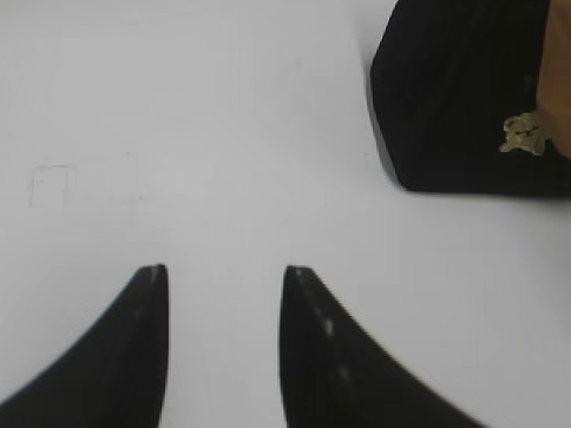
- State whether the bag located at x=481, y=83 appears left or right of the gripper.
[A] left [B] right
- [B]
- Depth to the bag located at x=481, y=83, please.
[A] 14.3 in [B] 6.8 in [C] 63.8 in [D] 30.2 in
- [A]
